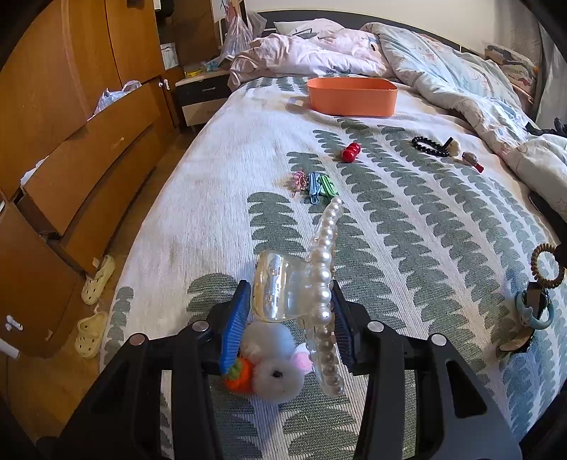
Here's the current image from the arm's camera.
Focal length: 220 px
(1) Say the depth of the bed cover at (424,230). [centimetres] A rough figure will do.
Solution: 20 centimetres
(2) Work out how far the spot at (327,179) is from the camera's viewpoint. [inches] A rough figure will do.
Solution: 10 inches
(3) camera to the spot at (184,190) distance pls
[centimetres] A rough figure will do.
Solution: 27 centimetres
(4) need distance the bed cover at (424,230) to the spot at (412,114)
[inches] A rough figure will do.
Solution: 14 inches
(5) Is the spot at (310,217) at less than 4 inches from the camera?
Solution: nope
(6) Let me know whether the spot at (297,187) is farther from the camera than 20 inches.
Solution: nope
